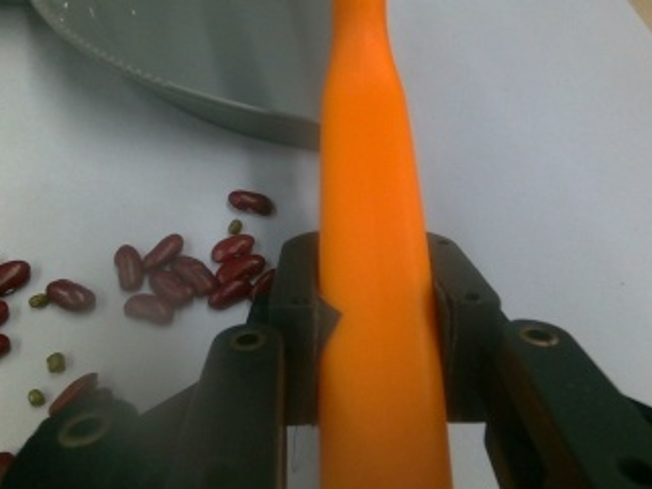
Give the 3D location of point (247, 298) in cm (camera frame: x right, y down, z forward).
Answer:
(-2.6, 1.8, 14.7)

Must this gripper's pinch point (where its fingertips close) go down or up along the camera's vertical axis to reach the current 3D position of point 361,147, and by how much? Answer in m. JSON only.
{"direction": "up", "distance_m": 0.028}

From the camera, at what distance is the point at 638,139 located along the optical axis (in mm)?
225

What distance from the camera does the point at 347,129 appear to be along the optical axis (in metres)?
0.092

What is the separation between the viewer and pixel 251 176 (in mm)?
172

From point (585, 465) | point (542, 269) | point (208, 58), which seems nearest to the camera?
point (585, 465)

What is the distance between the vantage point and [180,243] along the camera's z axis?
15.0 centimetres

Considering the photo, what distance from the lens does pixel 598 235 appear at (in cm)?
18.9

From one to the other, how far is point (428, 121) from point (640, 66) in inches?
6.08

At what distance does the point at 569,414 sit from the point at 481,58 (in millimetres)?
224

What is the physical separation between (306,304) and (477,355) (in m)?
0.031

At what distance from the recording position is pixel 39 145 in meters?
0.162

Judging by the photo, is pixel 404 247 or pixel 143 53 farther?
pixel 143 53

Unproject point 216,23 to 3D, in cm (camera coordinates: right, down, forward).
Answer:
(-5.2, -10.5, 20.9)

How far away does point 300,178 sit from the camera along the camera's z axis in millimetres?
176

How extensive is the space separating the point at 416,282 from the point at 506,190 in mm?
130

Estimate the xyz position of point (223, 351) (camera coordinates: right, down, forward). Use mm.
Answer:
(-16, 17, 69)

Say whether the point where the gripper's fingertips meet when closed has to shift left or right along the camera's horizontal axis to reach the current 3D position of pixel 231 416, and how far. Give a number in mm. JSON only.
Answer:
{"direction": "left", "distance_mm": 20}

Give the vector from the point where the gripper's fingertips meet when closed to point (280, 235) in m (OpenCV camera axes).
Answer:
(-0.025, -0.012, 0.049)

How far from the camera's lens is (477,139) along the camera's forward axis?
20.4 cm

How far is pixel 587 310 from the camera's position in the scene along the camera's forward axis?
16.9 centimetres

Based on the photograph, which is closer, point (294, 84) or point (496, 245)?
point (496, 245)

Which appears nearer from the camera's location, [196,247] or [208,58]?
[196,247]

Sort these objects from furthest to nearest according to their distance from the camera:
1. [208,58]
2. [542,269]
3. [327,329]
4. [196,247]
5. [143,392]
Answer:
[208,58]
[542,269]
[196,247]
[143,392]
[327,329]

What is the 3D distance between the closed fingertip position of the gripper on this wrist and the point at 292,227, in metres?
0.058

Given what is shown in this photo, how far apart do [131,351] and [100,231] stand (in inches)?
1.75

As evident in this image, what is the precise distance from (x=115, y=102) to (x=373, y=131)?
0.133 m
